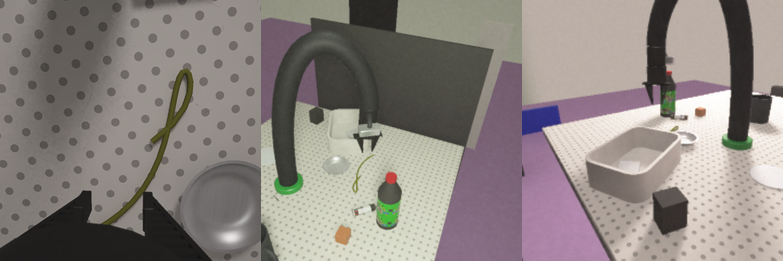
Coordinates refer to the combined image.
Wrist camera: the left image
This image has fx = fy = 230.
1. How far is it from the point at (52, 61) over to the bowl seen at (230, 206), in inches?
8.9 inches.
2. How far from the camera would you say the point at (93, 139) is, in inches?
9.1 inches.
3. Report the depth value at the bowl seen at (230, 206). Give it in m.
0.234 meters.
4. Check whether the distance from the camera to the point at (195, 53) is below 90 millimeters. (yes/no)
No.
